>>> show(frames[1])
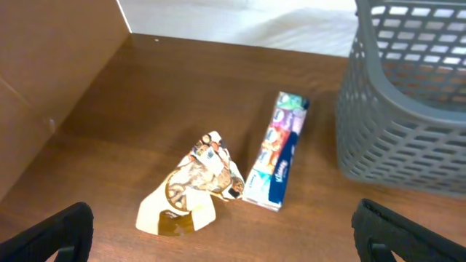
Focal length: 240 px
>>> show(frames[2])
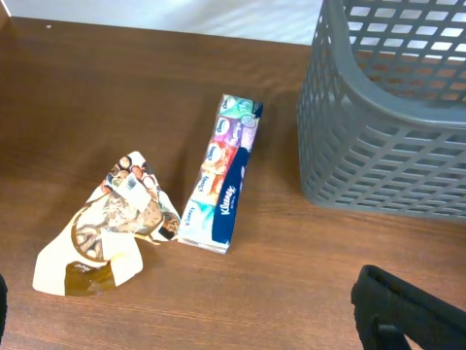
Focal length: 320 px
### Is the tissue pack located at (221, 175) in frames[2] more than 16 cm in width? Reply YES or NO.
NO.

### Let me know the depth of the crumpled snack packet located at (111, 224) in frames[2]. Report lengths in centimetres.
43.9 cm.

